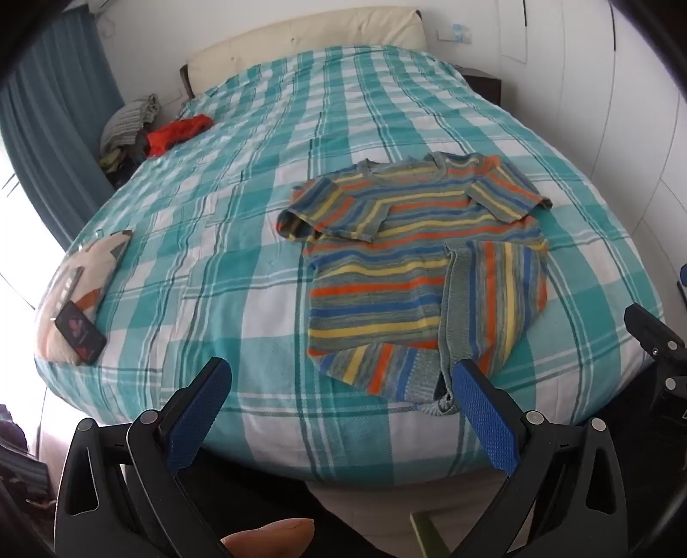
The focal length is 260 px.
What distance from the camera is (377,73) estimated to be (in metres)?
1.052

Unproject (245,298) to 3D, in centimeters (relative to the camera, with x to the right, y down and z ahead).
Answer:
(-13.7, 1.9, 37.0)

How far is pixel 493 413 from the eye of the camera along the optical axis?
7.1 centimetres

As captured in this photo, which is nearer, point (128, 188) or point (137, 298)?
point (137, 298)

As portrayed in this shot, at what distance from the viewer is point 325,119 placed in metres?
0.759

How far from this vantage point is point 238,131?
2.983 ft

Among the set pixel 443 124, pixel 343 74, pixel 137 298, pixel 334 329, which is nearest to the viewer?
pixel 334 329

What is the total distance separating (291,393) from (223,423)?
110 mm

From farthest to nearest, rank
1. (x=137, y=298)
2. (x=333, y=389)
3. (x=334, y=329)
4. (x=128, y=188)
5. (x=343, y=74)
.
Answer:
(x=343, y=74), (x=128, y=188), (x=137, y=298), (x=334, y=329), (x=333, y=389)

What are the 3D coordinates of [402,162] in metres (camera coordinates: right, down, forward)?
(0.125, -0.247, 0.484)

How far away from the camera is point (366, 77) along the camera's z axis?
1042mm

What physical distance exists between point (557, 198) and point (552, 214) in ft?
0.197

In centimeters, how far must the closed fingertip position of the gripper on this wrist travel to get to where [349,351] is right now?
14.4

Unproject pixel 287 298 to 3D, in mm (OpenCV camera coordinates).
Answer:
(-71, 18, 355)

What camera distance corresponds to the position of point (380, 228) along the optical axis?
0.395 meters

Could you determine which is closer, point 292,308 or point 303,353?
point 303,353

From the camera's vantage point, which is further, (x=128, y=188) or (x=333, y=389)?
(x=128, y=188)

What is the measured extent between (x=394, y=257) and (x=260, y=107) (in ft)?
4.212

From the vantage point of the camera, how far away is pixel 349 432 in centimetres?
26.2

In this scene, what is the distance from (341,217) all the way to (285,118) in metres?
0.751

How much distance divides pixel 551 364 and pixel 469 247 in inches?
7.51

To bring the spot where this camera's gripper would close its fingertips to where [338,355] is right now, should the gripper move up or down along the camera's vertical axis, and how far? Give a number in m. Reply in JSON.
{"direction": "down", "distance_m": 0.038}

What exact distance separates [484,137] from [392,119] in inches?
10.72

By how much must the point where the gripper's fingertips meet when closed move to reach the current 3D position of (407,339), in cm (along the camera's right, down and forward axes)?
(7.5, 2.5, 15.2)

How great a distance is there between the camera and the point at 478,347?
25.0 cm

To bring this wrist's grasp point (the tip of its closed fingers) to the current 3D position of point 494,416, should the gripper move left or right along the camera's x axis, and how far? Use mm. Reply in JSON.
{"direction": "right", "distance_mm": 52}

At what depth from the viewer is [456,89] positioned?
32.57 inches
